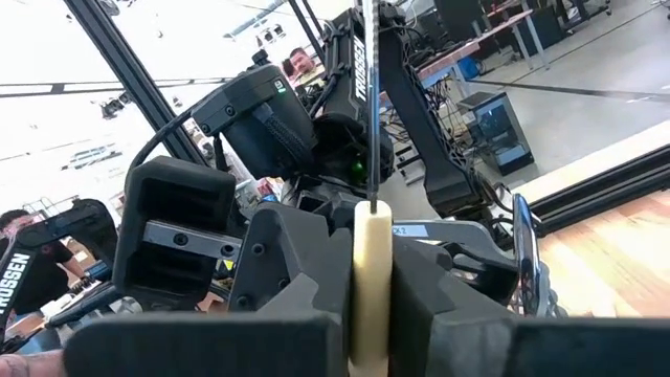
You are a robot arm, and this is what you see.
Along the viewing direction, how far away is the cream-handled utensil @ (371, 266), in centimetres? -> ~7.9 centimeters.
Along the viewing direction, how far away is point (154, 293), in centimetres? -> ~15.0 centimeters.
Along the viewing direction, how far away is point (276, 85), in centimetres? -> ~21.6 centimeters.
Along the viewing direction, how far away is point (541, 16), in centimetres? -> ~434.7 centimeters.
